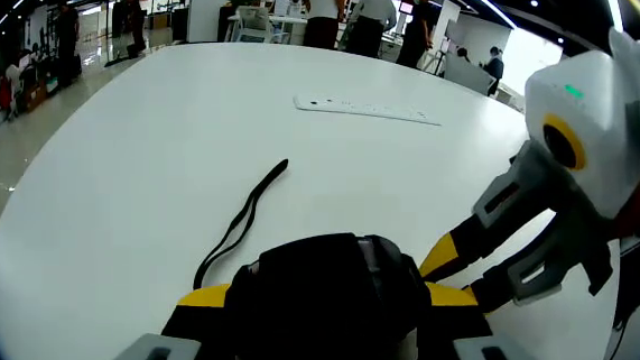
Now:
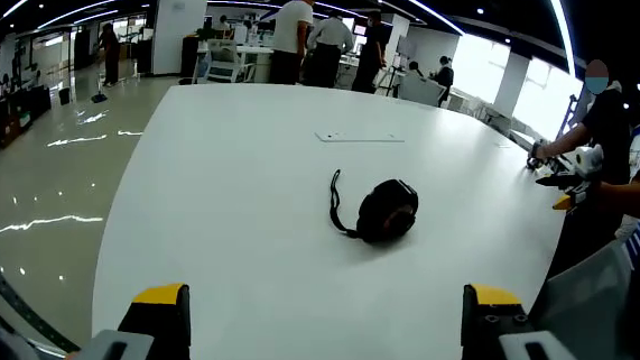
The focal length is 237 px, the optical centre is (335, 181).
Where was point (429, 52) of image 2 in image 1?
[480, 42]
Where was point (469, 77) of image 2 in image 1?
[518, 74]
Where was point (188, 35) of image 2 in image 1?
[225, 4]
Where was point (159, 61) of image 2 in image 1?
[195, 29]
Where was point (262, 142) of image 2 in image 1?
[200, 107]
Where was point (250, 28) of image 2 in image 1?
[295, 2]
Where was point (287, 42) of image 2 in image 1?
[323, 8]
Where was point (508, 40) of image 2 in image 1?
[561, 40]
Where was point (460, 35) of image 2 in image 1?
[511, 28]
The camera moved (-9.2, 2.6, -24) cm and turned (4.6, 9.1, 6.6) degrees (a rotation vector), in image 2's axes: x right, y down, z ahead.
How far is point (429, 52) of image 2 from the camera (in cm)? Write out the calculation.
Same point in image 1: (480, 42)
Lens distortion: too large to triangulate
Estimated depth ≈ 595.9 cm
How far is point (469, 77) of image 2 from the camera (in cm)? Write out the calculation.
Same point in image 1: (518, 74)
Lens distortion: too large to triangulate
Estimated depth ≈ 526.2 cm
